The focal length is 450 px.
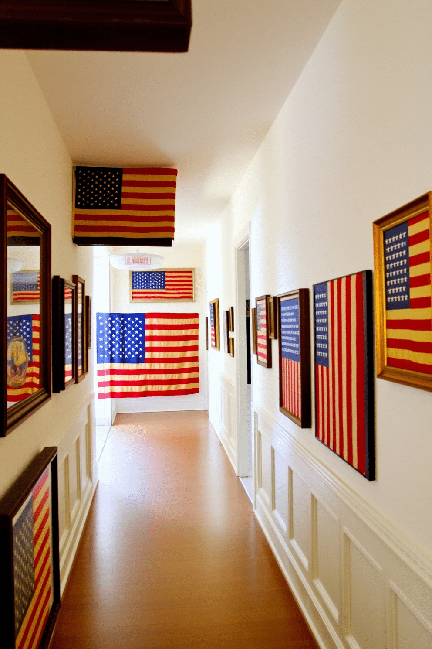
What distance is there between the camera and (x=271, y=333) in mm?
3203

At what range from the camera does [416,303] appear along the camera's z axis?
1.33 metres

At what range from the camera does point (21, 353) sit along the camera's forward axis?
192 centimetres

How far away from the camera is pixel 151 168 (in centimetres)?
375

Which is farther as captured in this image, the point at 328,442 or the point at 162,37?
the point at 328,442

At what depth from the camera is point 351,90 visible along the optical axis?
1.80 meters

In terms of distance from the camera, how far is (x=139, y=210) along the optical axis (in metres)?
3.66

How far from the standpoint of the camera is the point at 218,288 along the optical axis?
20.4 ft

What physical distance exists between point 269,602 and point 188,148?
3125 mm

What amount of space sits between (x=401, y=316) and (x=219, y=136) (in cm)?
233

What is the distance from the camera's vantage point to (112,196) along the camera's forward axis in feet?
12.0

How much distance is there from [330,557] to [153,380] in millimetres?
6326

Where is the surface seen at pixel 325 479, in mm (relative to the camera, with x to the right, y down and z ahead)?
(519, 729, 2127)

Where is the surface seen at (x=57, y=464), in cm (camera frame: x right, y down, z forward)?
(-92, 81, 261)

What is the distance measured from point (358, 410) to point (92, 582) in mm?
2160

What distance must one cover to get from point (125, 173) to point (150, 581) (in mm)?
3004

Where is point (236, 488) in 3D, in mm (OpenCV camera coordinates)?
(203, 1607, 4426)

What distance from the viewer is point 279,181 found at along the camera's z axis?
2.94 meters

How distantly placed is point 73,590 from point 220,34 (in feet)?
10.4

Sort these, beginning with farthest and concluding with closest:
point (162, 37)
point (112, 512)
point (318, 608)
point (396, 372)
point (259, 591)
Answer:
1. point (112, 512)
2. point (259, 591)
3. point (318, 608)
4. point (396, 372)
5. point (162, 37)

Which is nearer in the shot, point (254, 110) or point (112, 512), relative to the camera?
point (254, 110)

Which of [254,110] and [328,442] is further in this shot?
[254,110]

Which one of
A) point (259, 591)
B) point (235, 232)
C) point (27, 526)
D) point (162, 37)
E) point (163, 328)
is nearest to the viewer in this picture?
point (162, 37)
